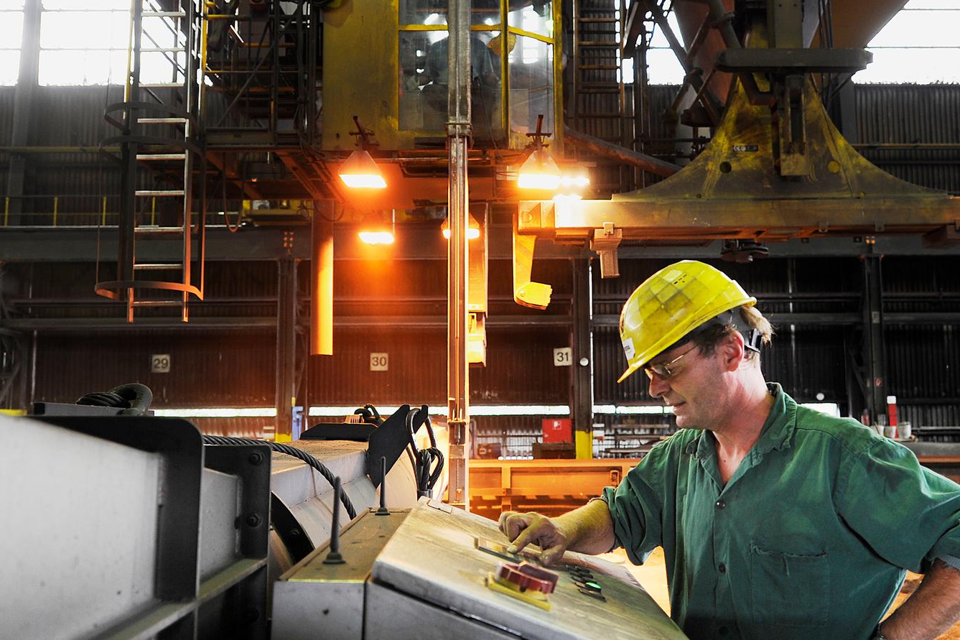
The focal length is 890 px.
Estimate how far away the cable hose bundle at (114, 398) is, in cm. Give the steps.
Edge pixels: (78, 399), (152, 402)
Real span ≈ 16.4 cm
Span in pixels = √((152 − 78)² + (402 − 399)²) = 74 px
Distance = focal length × real span / span in pixels = 890 × 16.4 / 74 = 197.2 cm
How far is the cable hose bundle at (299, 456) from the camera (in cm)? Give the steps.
Edge pixels: (203, 435), (356, 514)
Real span ≈ 39.7 cm
Span in pixels = √((356 − 203)² + (514 − 435)²) = 172 px
Distance = focal length × real span / span in pixels = 890 × 39.7 / 172 = 205.4 cm
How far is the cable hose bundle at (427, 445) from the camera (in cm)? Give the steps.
Edge pixels: (417, 408), (434, 496)
Real span ≈ 35.3 cm
Span in pixels = √((434 − 417)² + (496 − 408)²) = 90 px
Distance = focal length × real span / span in pixels = 890 × 35.3 / 90 = 349.1 cm
